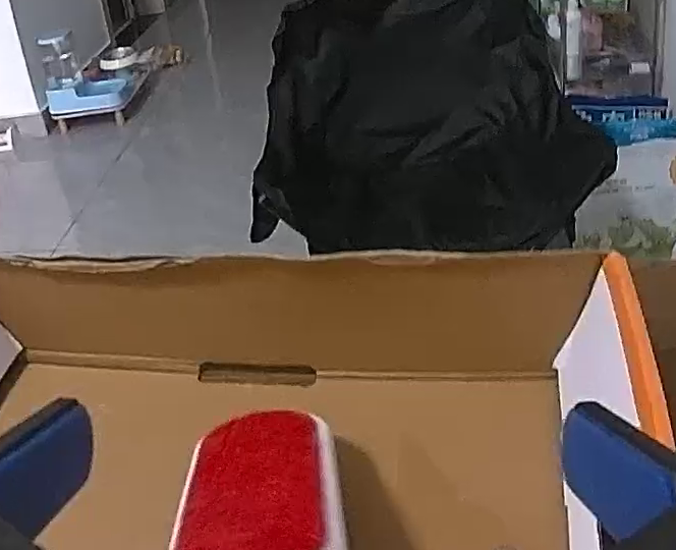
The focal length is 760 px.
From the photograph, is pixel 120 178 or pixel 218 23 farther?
pixel 218 23

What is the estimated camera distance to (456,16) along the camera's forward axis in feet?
4.224

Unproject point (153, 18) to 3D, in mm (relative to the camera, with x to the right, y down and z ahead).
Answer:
(-954, -1311, 3671)

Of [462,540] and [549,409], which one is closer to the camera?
[462,540]

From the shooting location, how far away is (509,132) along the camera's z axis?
126.5 cm

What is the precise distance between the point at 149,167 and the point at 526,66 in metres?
1.404

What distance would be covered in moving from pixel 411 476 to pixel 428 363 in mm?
59

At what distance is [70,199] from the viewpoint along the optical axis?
223.1 centimetres

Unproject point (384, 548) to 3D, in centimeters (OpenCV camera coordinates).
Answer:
(1.8, 10.6, 28.0)

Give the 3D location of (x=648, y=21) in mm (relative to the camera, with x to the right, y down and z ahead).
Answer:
(753, -602, 1652)

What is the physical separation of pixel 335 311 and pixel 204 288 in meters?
0.060

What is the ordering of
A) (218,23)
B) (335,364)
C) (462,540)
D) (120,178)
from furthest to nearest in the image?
1. (218,23)
2. (120,178)
3. (335,364)
4. (462,540)

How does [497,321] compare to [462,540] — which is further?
[497,321]

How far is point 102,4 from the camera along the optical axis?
3128 mm

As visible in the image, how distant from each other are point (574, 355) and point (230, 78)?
272.2 cm

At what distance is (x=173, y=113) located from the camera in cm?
264.7

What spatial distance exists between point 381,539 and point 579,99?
5.287 ft

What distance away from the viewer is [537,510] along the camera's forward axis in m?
0.283

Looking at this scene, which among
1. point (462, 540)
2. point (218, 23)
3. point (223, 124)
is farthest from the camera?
point (218, 23)

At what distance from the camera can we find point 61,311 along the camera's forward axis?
14.41 inches

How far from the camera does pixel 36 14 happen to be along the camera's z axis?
2.534 m

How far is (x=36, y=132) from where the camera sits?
263.7 cm

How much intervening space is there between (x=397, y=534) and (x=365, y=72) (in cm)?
113.2
